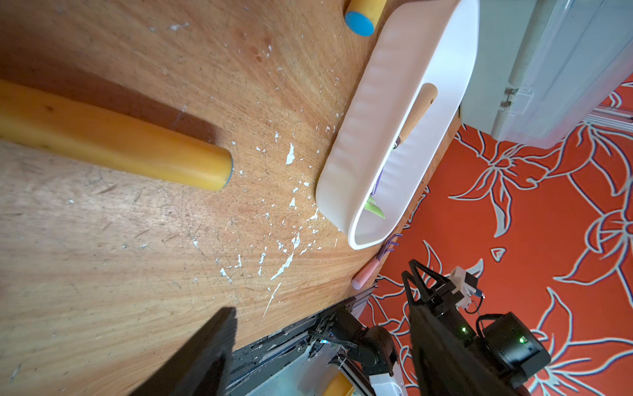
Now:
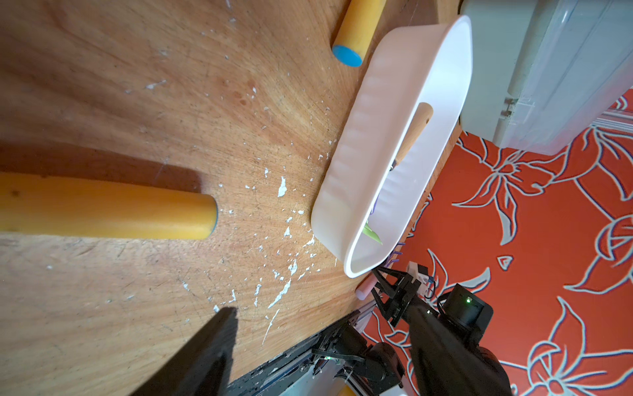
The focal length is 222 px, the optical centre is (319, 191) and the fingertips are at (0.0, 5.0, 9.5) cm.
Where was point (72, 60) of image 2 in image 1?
out of view
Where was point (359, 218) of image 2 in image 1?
[364, 190]
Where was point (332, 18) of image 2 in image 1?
out of view
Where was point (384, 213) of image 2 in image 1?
[385, 195]
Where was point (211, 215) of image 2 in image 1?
[226, 166]
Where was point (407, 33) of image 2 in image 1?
[417, 7]
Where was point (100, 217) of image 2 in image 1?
[124, 148]
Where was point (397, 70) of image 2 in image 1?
[406, 44]
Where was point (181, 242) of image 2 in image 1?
[194, 196]
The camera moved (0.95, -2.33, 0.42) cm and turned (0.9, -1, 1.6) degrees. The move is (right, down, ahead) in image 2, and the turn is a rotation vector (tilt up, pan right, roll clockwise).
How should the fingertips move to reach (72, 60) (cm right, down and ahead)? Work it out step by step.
In image 1: out of view, so can't triangulate
Depth ≈ 8.3 cm
Right of the camera ≈ -9.3 cm
Down from the camera ≈ -4.6 cm
Offset = (right, down, depth) - fingertips = (-9.3, -4.6, 8.3) - (0.0, 5.0, 9.5) = (-9.3, -9.6, -1.2) cm
Would closing now pinch that exact spot? no
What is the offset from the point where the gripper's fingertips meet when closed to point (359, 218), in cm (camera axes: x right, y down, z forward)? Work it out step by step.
In image 1: (364, 190)
Lens distortion: small
Corrected for the turn = (364, 190) rotated by (-0.9, 1, -1.6) degrees = (368, 192)
Shift in y = 192 - 218 = -26 px
Pixels from centre = 192 - 191 = 1 px
Depth = (focal length × move down - pixels from centre × move ahead) / shift = (222 × (-2.33) - 1 × 0.42) / (-26) = (-517.26 - 0.42) / (-26) = -517.68 / (-26) = 19.9 cm
Right of the camera = (x - centre x) × depth / focal length = (359 - 319) × 19.9 / 222 = 3.6 cm
Down from the camera = (y - centre y) × depth / focal length = (218 - 191) × 19.9 / 222 = 2.4 cm
Offset = (right, down, depth) - fingertips = (3.6, 2.4, 19.9) - (0.0, 5.0, 9.5) = (3.6, -2.6, 10.4) cm
Would closing now pinch that exact spot? no
